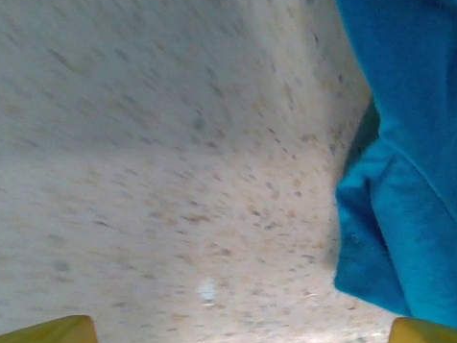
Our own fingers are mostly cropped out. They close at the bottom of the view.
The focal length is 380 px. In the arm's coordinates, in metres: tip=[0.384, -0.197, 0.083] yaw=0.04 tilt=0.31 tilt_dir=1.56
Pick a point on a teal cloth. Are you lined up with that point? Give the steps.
Teal cloth: pixel (441, 200)
Spot straight below the gripper: (238, 255)
Gap right in the picture ≈ 0.073 m
Gap up in the picture ≈ 0.027 m
Picture right, in the arm's axes = (cos(yaw), sin(yaw)) = (cos(0.04), sin(0.04)) = (0.999, 0.040)
Picture up, in the arm's axes = (-sin(yaw), cos(yaw)) = (-0.040, 0.999)
Move = gap right × picture right + gap up × picture up = 0.073 × (0.999, 0.040) + 0.027 × (-0.040, 0.999) = (0.072, 0.030) m
Goal = tip + move = (0.384, -0.197) + (0.072, 0.030) = (0.456, -0.167) m
Distance to move = √(0.072² + 0.030²) = 0.078 m
Lined up (within 0.02 m)? 0.078 ≥ 0.02, so no
